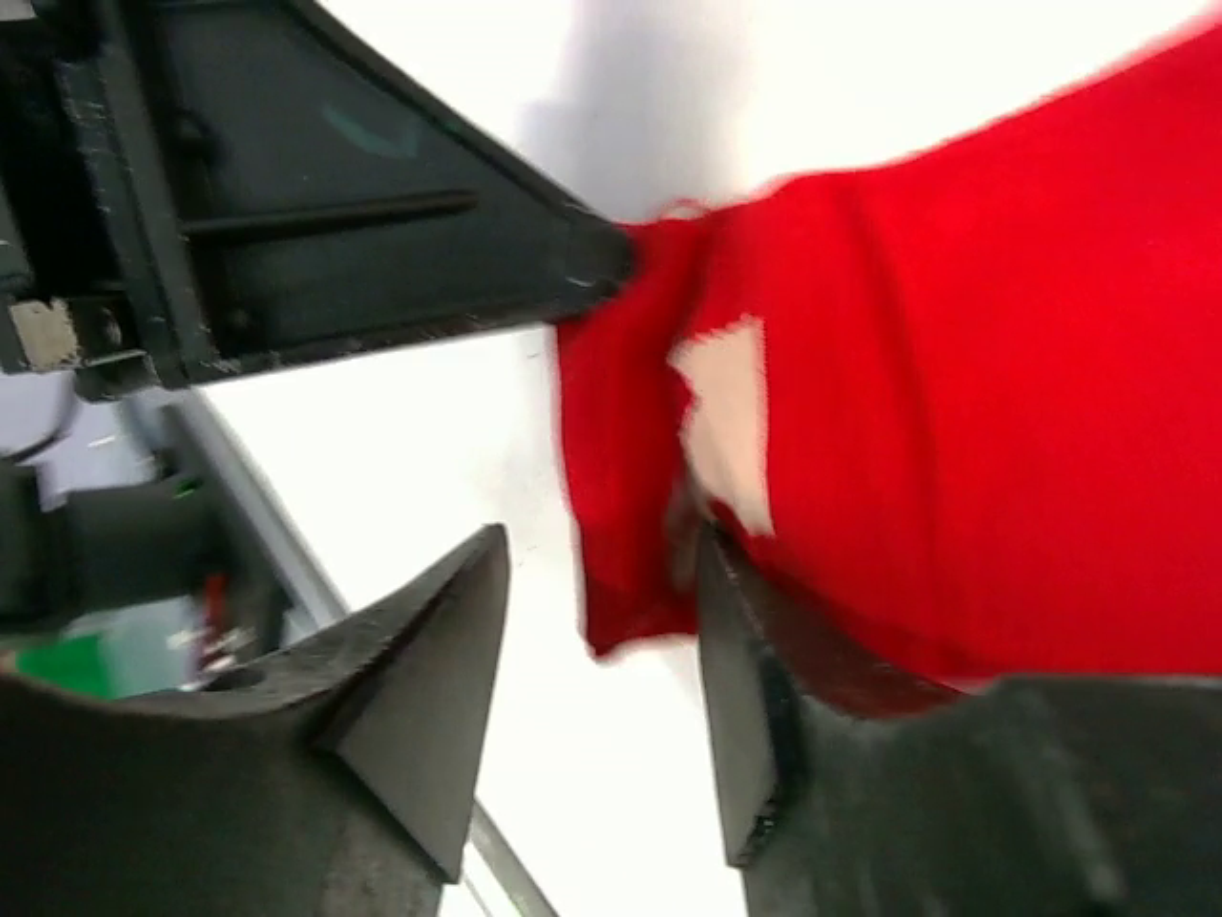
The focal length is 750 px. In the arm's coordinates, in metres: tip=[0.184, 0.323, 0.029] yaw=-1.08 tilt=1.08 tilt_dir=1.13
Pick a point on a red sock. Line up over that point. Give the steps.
Red sock: at (955, 383)
Spot straight below the gripper: (599, 548)
Error right in the picture ≈ 0.066 m
Error up in the picture ≈ 0.032 m
Picture right, in the arm's axes = (cos(yaw), sin(yaw)) = (cos(-1.08), sin(-1.08)) = (0.471, -0.882)
Picture up, in the arm's axes = (-sin(yaw), cos(yaw)) = (0.882, 0.471)
Move = error right × picture right + error up × picture up = 0.066 × (0.471, -0.882) + 0.032 × (0.882, 0.471) = (0.059, -0.043) m
New position = tip + move = (0.184, 0.323) + (0.059, -0.043) = (0.243, 0.280) m
Length of the move = √(0.059² + (-0.043)²) = 0.073 m
Lined up before moving (within 0.02 m)? 0.073 ≥ 0.02, so no
